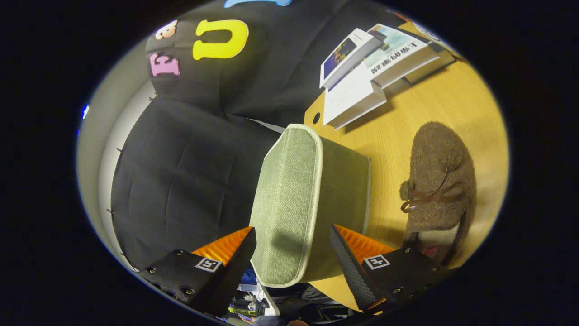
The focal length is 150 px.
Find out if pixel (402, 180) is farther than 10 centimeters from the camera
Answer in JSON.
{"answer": true}
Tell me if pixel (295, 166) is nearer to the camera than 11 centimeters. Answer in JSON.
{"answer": false}
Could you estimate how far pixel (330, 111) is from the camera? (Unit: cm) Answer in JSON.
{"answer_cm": 31.2}
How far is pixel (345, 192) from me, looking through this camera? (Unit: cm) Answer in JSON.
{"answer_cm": 22.2}
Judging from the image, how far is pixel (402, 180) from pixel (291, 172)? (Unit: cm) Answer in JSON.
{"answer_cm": 16.6}
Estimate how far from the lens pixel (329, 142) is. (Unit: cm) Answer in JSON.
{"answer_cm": 23.5}
